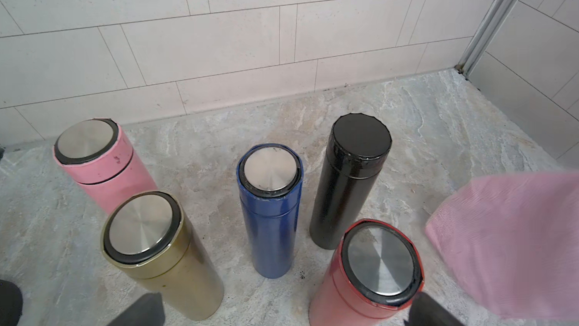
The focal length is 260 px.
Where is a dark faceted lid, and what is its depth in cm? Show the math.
Position in the image: (361, 140)
Opposite edges: (348, 175), (368, 115)
Span in the image = sqrt((368 - 348)^2 + (175 - 115)^2) = 63 px
True span: about 6.5 cm
Distance from the camera = focal length * true span / span in the image = 260 * 6.5 / 63 = 26.8 cm
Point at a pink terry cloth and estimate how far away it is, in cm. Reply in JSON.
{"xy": [532, 242], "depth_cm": 30.1}
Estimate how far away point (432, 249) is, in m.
0.421
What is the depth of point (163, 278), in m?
0.224
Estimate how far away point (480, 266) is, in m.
0.365
